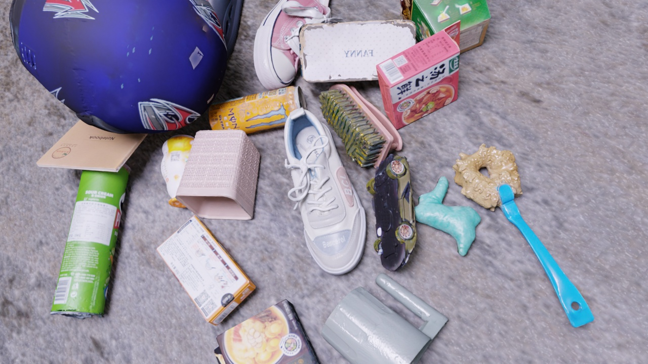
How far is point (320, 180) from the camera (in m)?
0.59
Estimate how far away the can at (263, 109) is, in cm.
72.5
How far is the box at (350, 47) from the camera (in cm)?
68.5
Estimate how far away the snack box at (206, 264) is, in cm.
65.2
